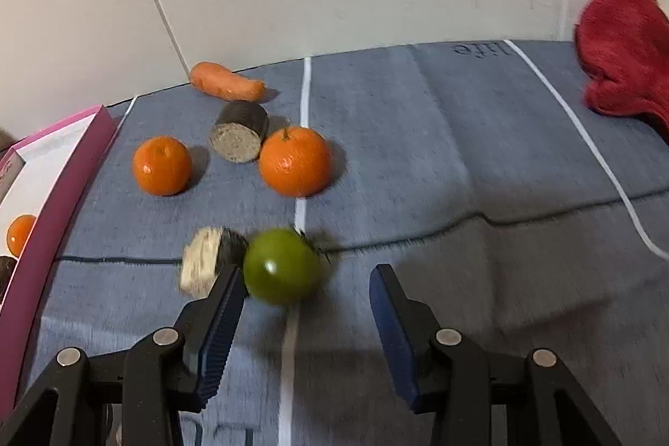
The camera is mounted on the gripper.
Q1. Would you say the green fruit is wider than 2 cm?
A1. Yes

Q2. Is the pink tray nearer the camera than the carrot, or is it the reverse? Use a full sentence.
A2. Between the carrot and the pink tray, the nearer to the camera turns out to be the pink tray.

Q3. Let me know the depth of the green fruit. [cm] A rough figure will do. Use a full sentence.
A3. Relative to the camera, the green fruit sits at a depth of 13 cm.

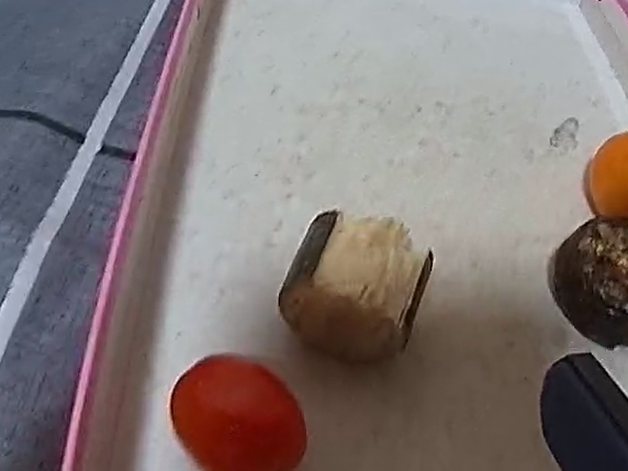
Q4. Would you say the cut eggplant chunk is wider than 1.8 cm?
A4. Yes

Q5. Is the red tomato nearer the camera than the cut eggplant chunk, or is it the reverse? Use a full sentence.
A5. Between the cut eggplant chunk and the red tomato, the nearer to the camera turns out to be the red tomato.

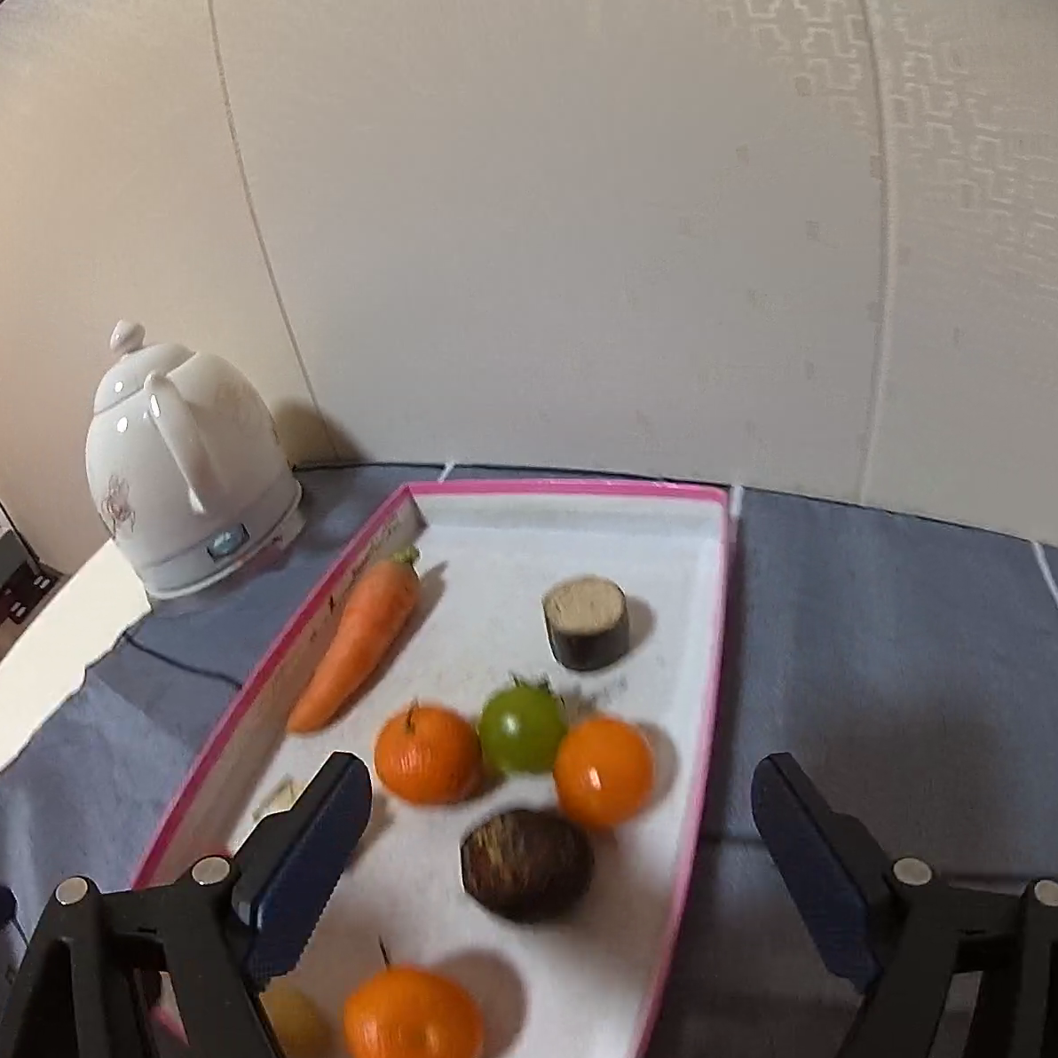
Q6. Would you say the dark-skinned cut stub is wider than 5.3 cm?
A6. No

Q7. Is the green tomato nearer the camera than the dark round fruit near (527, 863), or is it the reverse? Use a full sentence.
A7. Between the dark round fruit near (527, 863) and the green tomato, the nearer to the camera turns out to be the dark round fruit.

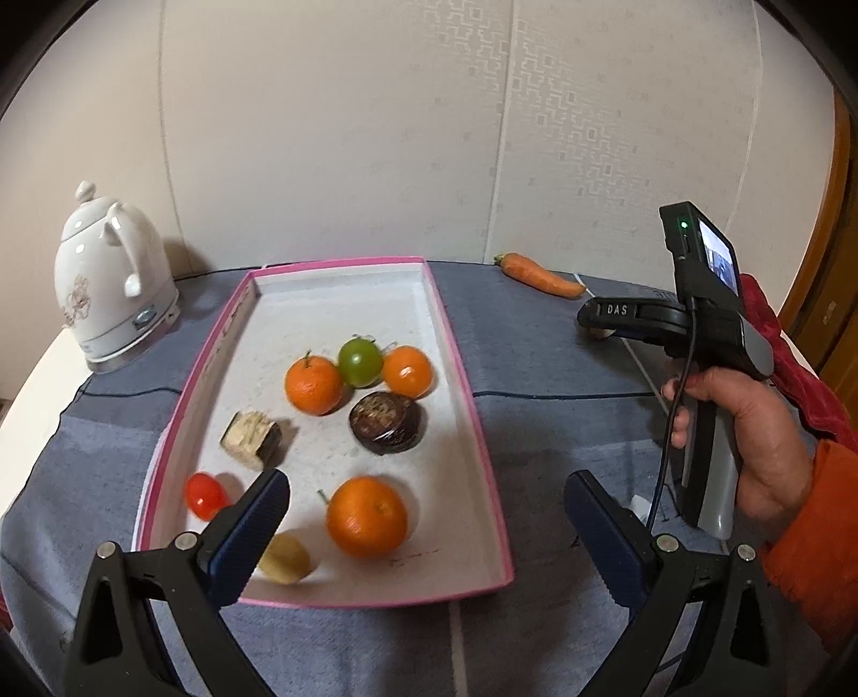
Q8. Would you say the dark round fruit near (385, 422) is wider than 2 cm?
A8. Yes

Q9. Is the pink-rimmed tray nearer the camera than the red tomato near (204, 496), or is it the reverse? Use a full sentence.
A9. Between the red tomato near (204, 496) and the pink-rimmed tray, the nearer to the camera turns out to be the red tomato.

